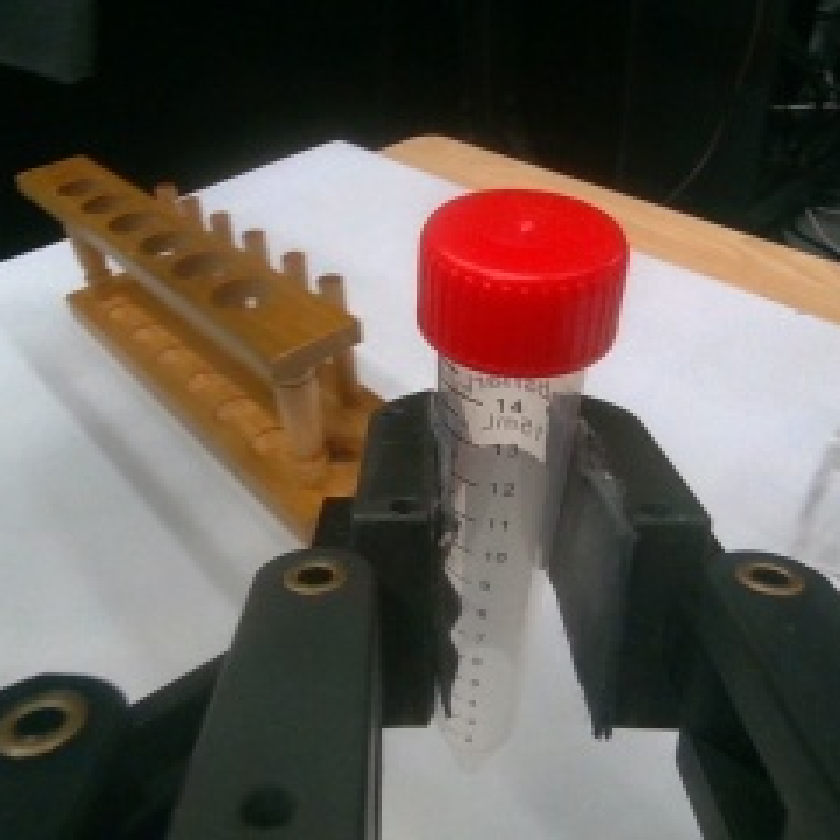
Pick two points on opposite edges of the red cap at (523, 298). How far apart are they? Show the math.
True span ≈ 1.6 cm
Edge pixels: (523, 190), (523, 376)
Apparent span = 376 - 190 = 186 px
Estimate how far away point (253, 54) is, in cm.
117.8
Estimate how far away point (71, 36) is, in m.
0.175
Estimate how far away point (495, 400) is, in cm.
6.6
